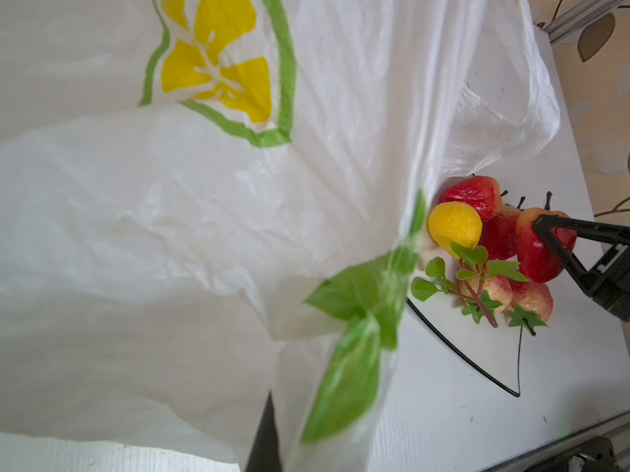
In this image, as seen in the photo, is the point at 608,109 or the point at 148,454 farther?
the point at 608,109

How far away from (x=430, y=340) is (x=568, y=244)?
16.5 centimetres

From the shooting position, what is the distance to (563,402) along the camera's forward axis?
47.4 cm

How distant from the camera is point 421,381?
0.35 metres

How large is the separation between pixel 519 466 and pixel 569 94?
73.4cm

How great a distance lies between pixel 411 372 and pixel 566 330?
32.5cm

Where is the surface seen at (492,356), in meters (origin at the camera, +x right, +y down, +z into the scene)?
(0.217, 0.138, 0.412)

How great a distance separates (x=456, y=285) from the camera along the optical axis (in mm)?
385

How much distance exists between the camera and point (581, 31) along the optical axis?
73.0 cm

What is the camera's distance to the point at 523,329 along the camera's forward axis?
457 mm

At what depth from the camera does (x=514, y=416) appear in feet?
1.37

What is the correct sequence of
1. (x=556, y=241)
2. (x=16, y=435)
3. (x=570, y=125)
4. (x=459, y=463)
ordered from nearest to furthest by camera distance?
(x=16, y=435), (x=556, y=241), (x=459, y=463), (x=570, y=125)

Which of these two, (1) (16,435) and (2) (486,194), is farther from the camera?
(2) (486,194)

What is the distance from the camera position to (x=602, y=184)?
27.37 inches

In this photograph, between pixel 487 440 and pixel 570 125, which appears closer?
pixel 487 440

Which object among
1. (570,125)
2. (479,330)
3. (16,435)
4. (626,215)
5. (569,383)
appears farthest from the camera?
(570,125)

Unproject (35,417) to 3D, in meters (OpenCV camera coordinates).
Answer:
(-0.183, 0.110, 0.195)

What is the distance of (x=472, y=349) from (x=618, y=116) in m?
0.62

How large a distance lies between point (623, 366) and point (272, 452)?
2.496 ft

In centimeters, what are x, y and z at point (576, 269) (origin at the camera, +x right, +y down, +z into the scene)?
(23.1, 2.7, 30.0)

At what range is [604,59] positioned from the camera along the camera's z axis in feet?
2.28

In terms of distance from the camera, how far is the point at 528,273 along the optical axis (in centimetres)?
35.8

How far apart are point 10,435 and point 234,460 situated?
146 millimetres
